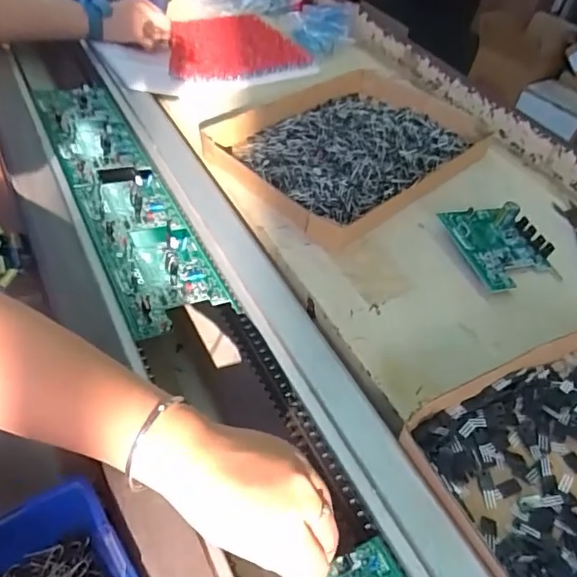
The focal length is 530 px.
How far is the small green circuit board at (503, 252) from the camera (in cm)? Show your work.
Edges: (453, 211), (505, 292)
True span ≈ 10.0 cm
Span in the image = √((505 − 453)² + (292 − 211)²) = 96 px
Depth = focal length × true span / span in the image = 530 × 10.0 / 96 = 55.2 cm
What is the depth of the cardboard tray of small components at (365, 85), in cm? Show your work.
Edges: (201, 125), (488, 146)
True span ≈ 36.2 cm
Span in the image = √((488 − 201)² + (146 − 125)²) = 288 px
Depth = focal length × true span / span in the image = 530 × 36.2 / 288 = 66.6 cm
